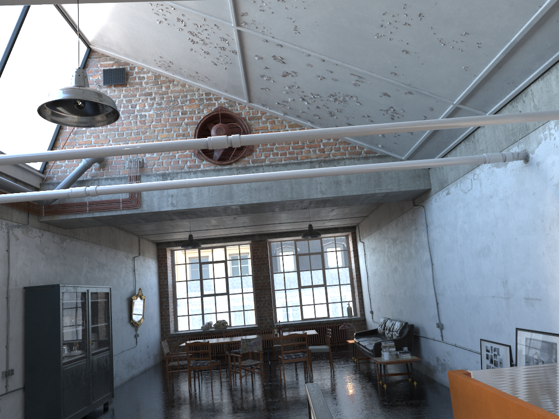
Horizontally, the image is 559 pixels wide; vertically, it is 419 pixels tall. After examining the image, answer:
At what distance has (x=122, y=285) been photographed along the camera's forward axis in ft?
41.1

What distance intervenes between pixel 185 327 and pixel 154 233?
14.0 ft

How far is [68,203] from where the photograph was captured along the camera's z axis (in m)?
8.34

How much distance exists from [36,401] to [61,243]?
2.95m

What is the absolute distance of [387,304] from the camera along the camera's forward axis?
12608mm

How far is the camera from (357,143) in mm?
8538

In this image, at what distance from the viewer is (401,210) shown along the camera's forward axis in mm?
10500

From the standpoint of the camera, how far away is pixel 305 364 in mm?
10854

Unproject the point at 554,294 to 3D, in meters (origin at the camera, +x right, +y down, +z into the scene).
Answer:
(2.80, 0.86, 4.92)

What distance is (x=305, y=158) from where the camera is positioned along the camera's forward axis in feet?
28.3

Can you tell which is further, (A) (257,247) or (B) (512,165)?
(A) (257,247)

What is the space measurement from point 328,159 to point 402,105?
85.2 inches

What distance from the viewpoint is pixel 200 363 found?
10379mm

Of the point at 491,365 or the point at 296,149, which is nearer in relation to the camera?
the point at 491,365

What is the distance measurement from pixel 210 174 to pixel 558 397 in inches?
235

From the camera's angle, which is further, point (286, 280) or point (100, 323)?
point (286, 280)

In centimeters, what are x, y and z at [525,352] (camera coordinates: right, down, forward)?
(280, 163, 552)

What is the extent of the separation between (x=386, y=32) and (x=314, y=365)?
9.04 meters

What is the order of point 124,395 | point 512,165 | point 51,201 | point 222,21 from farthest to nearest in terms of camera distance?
point 124,395, point 51,201, point 222,21, point 512,165

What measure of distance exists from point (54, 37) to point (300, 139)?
587 cm

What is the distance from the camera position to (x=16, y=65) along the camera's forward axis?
7.10 meters

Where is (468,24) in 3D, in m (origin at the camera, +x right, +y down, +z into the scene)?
(1.77, -1.73, 4.54)

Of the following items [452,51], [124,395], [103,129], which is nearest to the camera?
[452,51]
